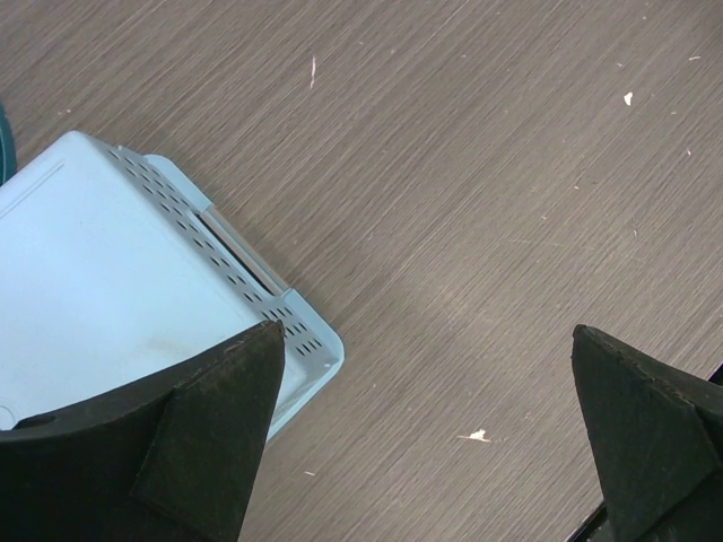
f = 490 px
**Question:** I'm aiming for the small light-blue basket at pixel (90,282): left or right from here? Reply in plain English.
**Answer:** Left, no doubt.

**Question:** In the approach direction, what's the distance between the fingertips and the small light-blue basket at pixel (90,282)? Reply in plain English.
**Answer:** That'd be 81 mm.

